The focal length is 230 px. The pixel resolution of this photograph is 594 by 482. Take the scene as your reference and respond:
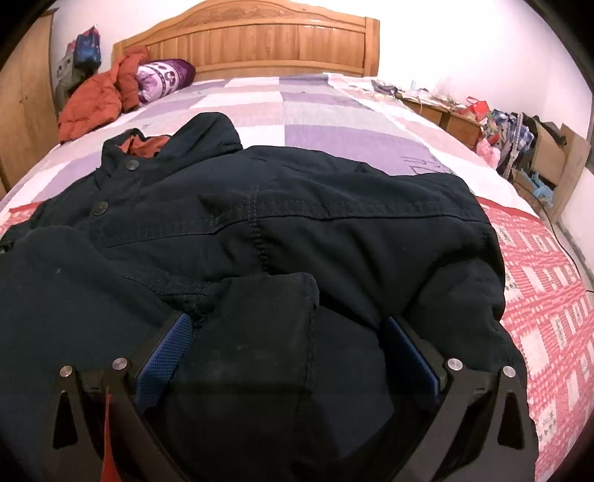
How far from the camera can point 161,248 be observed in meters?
0.13

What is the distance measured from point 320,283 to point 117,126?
3.188ft

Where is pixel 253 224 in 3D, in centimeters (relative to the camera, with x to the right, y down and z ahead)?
(-2.0, -1.5, 12.1)

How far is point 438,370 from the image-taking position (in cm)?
6.1

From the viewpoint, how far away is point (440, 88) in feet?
3.98

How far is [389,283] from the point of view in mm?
110

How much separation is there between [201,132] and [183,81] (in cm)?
140.0

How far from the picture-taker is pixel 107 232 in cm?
14.2

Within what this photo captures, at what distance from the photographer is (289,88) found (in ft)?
2.97

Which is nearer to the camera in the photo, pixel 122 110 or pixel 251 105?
pixel 251 105

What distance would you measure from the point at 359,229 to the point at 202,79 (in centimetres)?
175.0

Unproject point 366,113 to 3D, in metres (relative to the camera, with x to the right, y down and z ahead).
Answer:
(0.227, -0.417, 0.572)

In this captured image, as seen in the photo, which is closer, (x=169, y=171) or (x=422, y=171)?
(x=169, y=171)

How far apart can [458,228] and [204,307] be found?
145 millimetres

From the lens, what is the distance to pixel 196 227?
13.1 centimetres

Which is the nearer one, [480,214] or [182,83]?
[480,214]

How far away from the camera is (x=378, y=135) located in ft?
1.30

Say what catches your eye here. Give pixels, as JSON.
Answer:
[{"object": "dark navy padded jacket", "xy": [297, 223]}, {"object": "wooden headboard", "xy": [260, 41]}]
